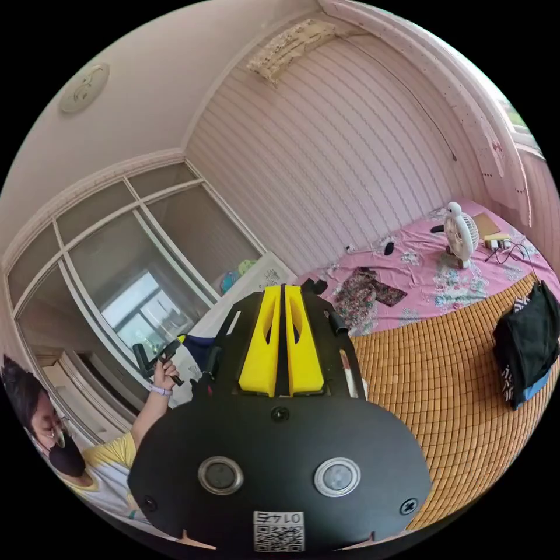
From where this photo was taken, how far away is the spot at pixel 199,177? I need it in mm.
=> 1585 mm
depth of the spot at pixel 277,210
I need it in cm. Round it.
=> 159 cm
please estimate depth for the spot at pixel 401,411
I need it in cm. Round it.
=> 34 cm
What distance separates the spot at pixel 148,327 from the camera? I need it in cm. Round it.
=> 103 cm
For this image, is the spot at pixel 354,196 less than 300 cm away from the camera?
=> Yes
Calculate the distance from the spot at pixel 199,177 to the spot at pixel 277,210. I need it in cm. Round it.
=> 109 cm
